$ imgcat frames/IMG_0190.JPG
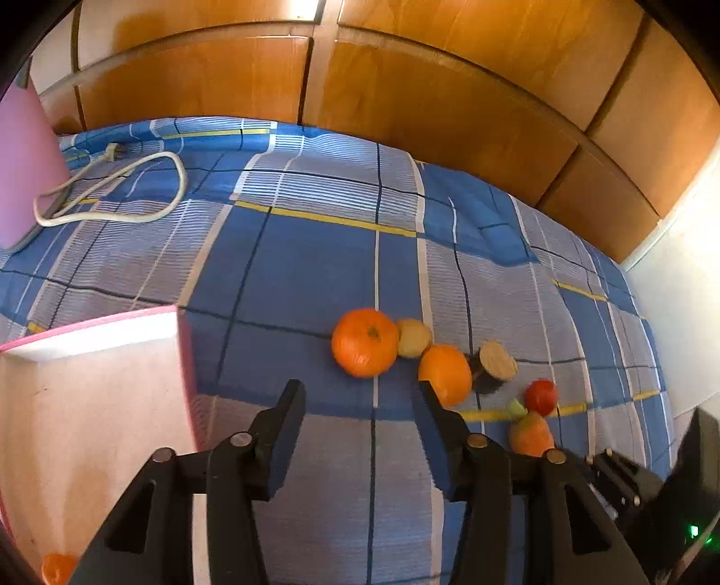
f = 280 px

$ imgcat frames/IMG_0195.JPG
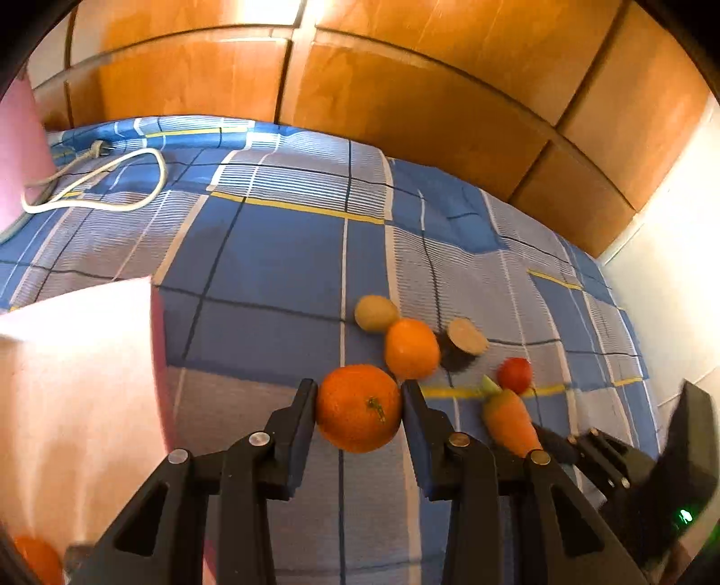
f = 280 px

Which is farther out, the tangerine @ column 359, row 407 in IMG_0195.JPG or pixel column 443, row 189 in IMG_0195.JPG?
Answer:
Pixel column 443, row 189 in IMG_0195.JPG sits farther back.
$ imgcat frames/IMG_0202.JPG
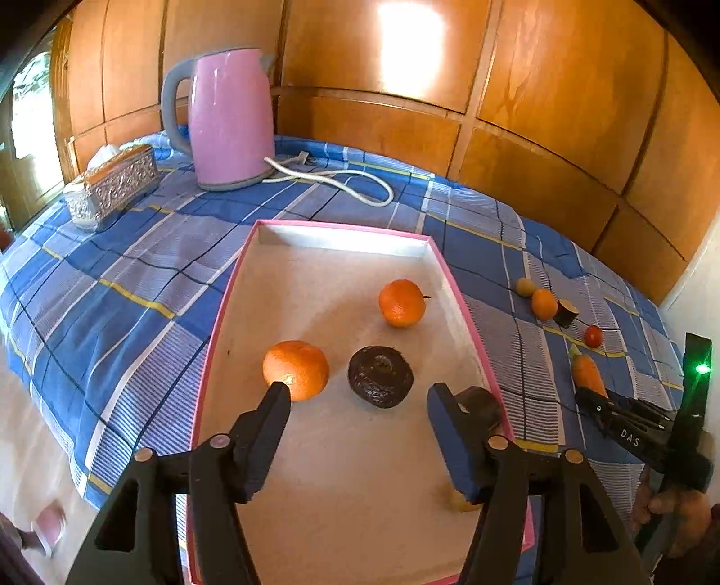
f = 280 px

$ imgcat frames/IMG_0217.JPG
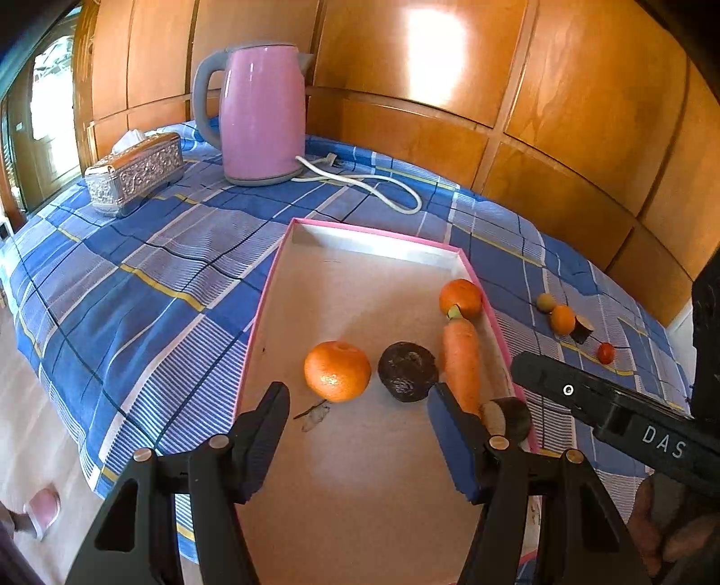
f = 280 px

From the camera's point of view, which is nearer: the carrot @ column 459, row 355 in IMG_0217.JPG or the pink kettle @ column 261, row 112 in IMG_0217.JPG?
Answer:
The carrot is in front.
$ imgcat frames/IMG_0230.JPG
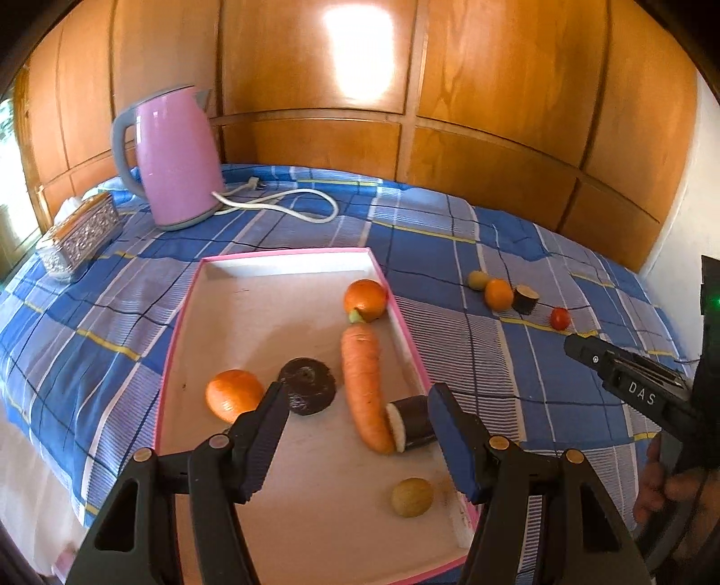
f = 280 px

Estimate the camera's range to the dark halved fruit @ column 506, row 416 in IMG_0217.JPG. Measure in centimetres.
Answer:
About 15.0 cm from the camera.
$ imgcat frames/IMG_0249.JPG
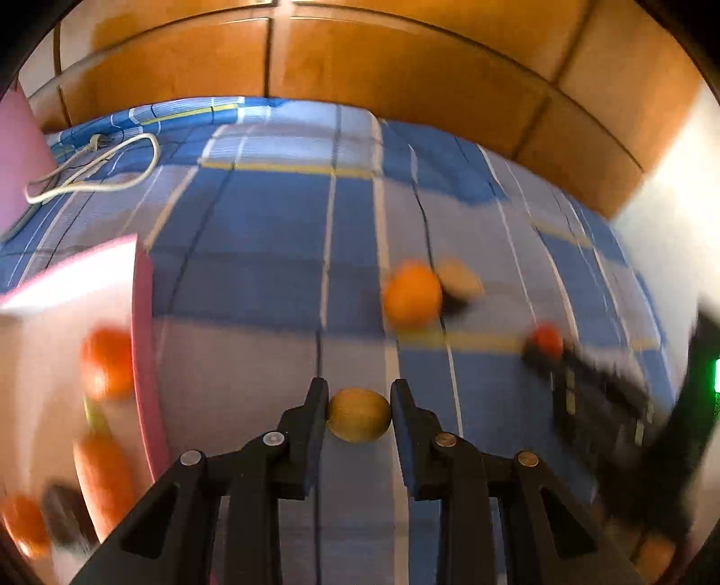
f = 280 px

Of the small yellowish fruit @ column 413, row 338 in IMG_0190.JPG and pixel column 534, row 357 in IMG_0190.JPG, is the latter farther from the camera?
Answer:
yep
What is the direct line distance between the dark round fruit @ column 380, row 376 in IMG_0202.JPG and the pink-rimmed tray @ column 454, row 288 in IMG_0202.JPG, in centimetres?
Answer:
~11.6 cm
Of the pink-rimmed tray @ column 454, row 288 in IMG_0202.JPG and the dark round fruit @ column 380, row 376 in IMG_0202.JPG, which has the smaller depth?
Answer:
The dark round fruit is closer.
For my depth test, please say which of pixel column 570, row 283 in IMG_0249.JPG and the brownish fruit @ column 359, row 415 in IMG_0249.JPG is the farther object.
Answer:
pixel column 570, row 283 in IMG_0249.JPG
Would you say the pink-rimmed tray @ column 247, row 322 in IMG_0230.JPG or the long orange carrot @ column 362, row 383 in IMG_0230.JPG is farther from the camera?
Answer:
the pink-rimmed tray
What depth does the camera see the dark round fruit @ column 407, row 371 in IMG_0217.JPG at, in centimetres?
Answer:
17.5 cm, roughly.
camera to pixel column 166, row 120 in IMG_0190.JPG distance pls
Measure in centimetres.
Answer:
22.7 cm from the camera.
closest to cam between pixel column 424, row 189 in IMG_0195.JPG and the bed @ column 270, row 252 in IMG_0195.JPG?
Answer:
The bed @ column 270, row 252 in IMG_0195.JPG is nearer the lens.
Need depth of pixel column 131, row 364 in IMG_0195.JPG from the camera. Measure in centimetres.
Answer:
9.7 cm, roughly.
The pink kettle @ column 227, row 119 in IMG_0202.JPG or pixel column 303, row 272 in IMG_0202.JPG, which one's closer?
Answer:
Pretty sure it's pixel column 303, row 272 in IMG_0202.JPG.
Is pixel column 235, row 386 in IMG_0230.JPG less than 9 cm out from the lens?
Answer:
nope
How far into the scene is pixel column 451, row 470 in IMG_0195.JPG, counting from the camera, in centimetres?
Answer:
About 6.5 cm.
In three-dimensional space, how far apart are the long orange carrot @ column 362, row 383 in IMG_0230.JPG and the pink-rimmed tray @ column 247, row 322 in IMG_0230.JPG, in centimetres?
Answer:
Estimated: 12.6 cm.
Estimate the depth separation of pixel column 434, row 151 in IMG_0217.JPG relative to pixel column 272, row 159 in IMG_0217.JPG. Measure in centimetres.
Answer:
Roughly 8.8 cm.
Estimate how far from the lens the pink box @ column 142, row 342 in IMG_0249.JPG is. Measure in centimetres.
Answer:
Its depth is about 10.8 cm.
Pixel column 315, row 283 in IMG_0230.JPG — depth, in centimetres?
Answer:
Roughly 28.7 cm from the viewpoint.
